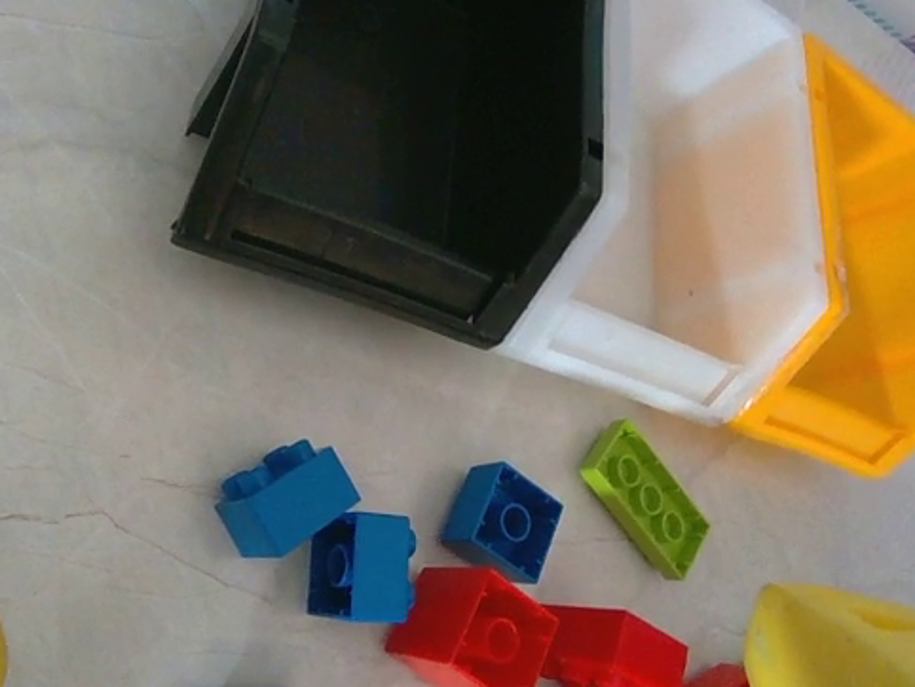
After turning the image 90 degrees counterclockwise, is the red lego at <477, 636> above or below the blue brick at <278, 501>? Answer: above
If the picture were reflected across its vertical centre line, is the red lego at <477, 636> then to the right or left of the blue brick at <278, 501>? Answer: left
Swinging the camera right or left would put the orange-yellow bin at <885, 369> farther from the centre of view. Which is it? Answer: left
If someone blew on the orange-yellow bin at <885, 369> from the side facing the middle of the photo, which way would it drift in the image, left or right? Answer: right
